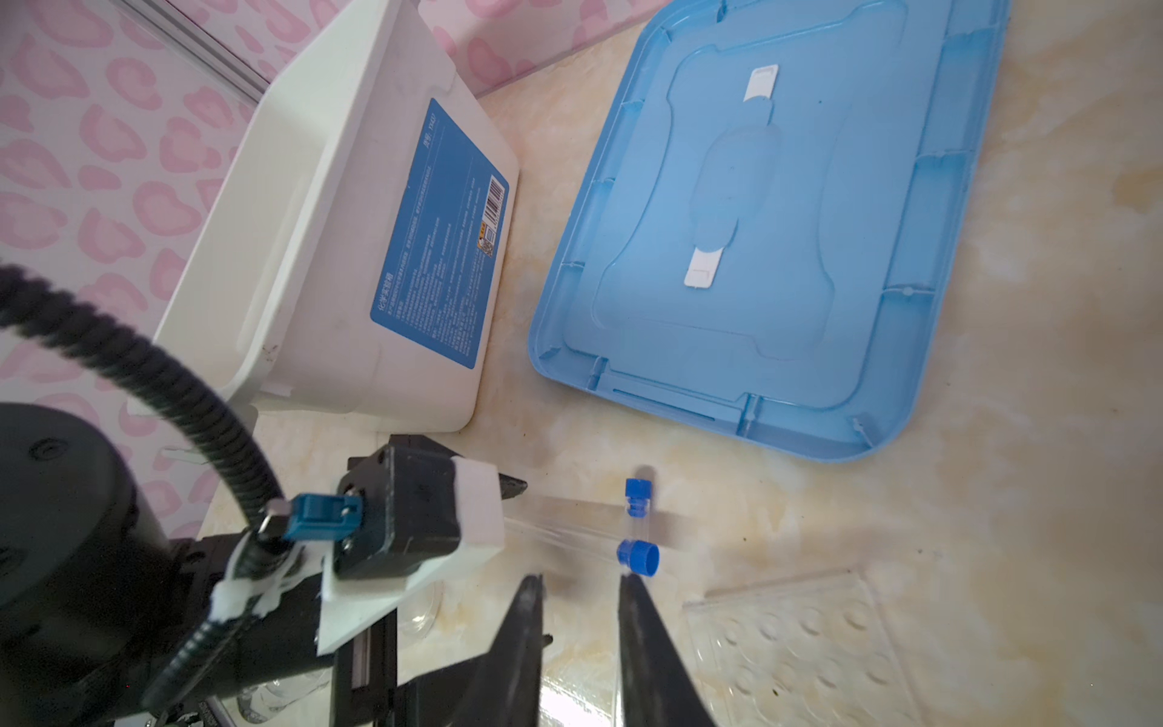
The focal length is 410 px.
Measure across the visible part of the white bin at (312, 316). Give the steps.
Real span ≈ 26.9 cm
Edges: (223, 185), (506, 240)
Apparent span = √((506 - 223)² + (240 - 185)²) = 288 px
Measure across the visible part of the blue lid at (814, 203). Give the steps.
Real span ≈ 26.0 cm
Edges: (597, 145), (956, 242)
Apparent span = √((956 - 597)² + (242 - 145)²) = 372 px
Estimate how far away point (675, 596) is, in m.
0.224
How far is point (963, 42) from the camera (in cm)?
22.8
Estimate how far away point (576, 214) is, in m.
0.343
